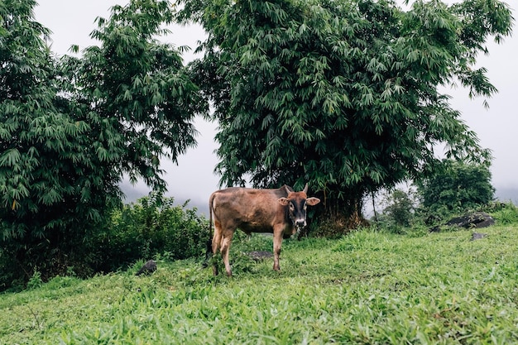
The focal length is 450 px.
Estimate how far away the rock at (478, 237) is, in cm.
971.9
